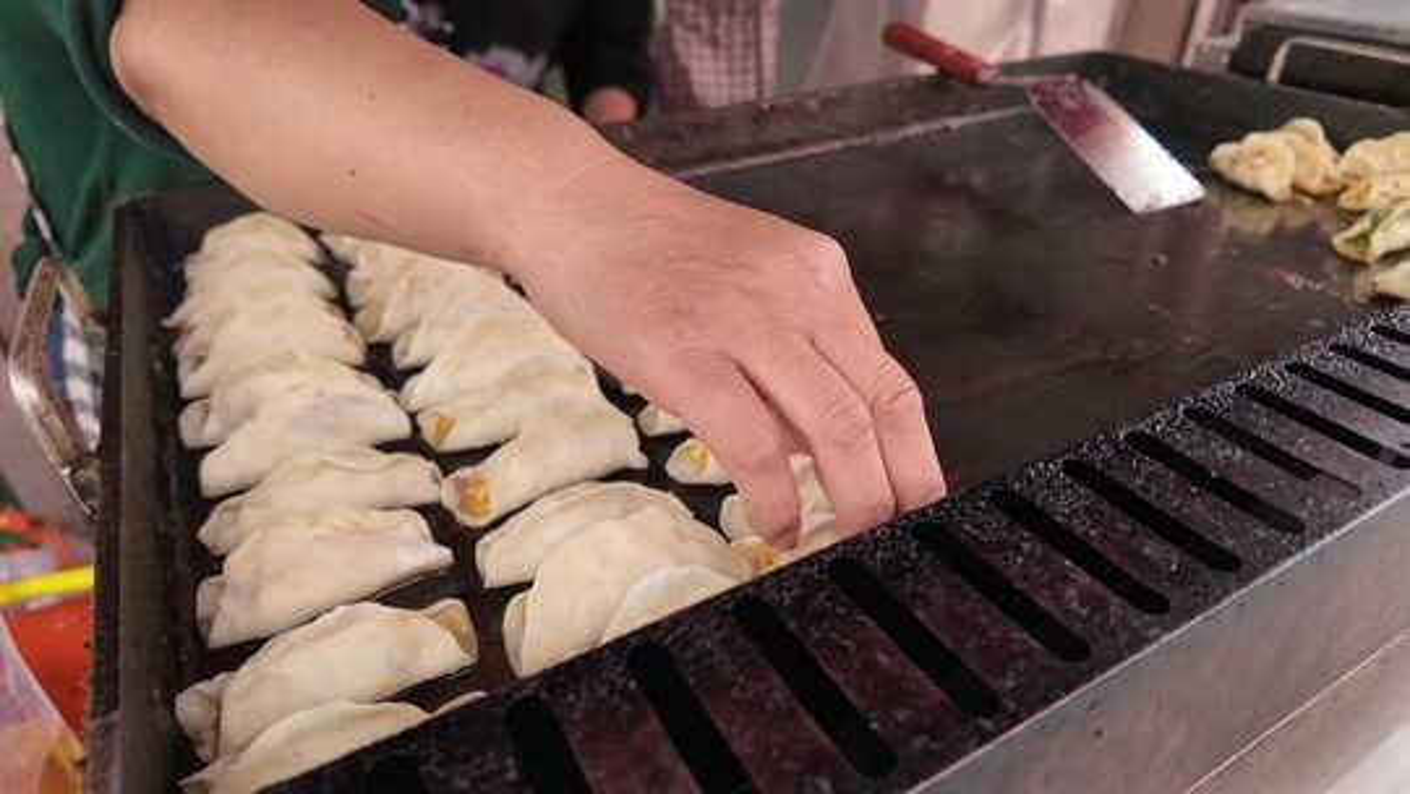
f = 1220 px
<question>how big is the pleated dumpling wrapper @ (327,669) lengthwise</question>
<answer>90 mm</answer>
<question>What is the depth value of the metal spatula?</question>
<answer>688 mm</answer>
